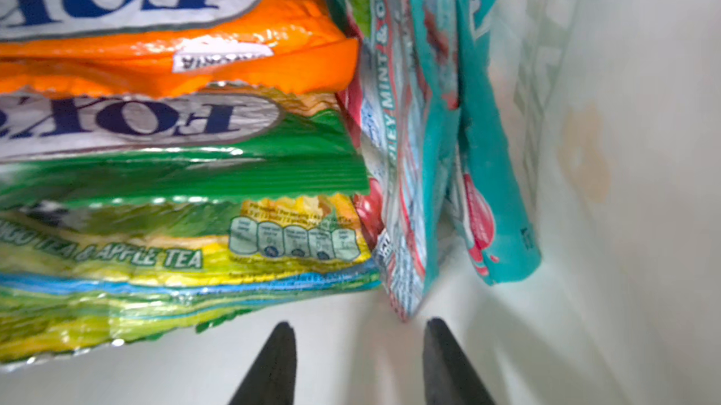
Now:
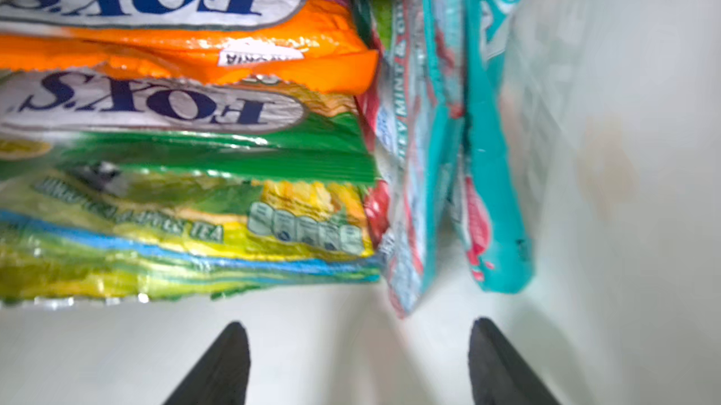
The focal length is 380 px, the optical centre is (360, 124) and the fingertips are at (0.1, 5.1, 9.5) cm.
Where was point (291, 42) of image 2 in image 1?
[256, 37]
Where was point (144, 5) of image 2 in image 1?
[77, 8]
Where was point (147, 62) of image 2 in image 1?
[82, 80]
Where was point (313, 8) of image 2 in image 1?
out of view
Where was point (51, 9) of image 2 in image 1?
out of view
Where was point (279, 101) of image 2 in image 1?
[251, 103]
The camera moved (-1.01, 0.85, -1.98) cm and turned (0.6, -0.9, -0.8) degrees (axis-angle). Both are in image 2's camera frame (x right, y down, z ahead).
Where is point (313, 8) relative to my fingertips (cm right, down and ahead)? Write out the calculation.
Same point in image 1: out of view, so can't triangulate
Estimated depth ≈ 14.0 cm
Right of the camera ≈ -1.7 cm
Down from the camera ≈ -4.0 cm
From the fingertips = (right, down, depth) − fingertips = (-1.7, -4.0, 14.0) − (0.1, 5.1, 9.5) = (-1.8, -9.1, 4.5) cm
Would closing now pinch that exact spot? no
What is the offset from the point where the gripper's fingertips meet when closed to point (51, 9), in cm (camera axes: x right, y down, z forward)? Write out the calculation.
Same point in image 1: out of view, so can't triangulate
Estimated depth ≈ 12.4 cm
Right of the camera ≈ -10.1 cm
Down from the camera ≈ -3.5 cm
From the fingertips = (right, down, depth) − fingertips = (-10.1, -3.5, 12.4) − (0.1, 5.1, 9.5) = (-10.2, -8.6, 2.9) cm
Would closing now pinch that exact spot? no
